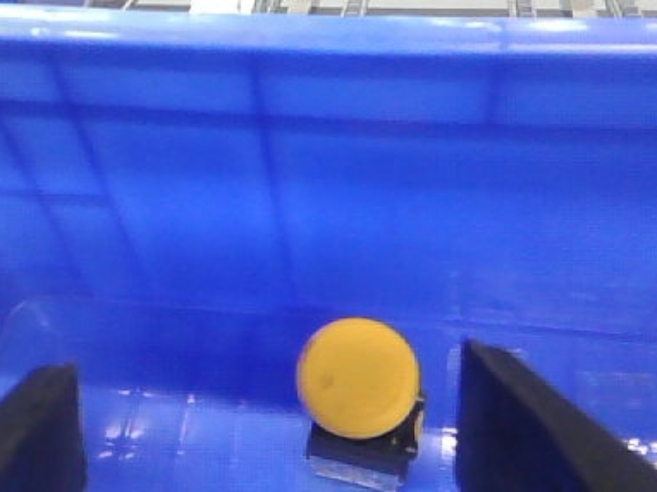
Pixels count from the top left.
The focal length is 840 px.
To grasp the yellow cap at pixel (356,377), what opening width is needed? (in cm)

Roughly 3.8 cm.

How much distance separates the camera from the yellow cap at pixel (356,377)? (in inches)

Looks like 10.5 in.

